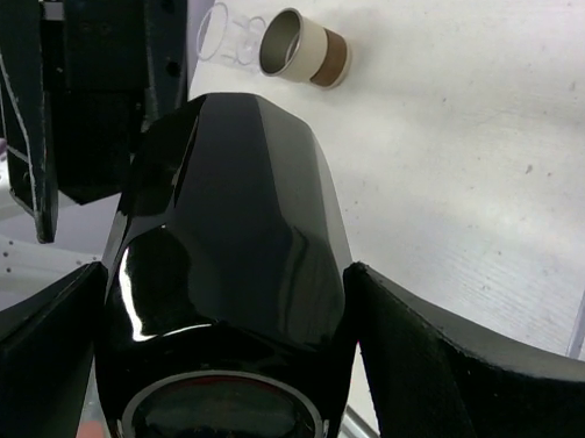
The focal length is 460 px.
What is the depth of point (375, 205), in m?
0.47
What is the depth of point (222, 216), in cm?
12.2
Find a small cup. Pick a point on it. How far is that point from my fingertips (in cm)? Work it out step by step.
Where the fingertips would meet: at (224, 241), depth ~ 14.9 cm
Small cup: at (301, 51), depth ~ 48.9 cm
Ahead = object depth - fingertip depth = 48.9 - 14.9 = 34.0 cm
Right of the fingertips ~ 7.9 cm
Down from the fingertips ~ -16.2 cm
Distance = sqrt(ahead**2 + right**2 + down**2) = sqrt(34.0**2 + 7.9**2 + (-16.2)**2) = 38.5 cm
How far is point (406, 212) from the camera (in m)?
0.44
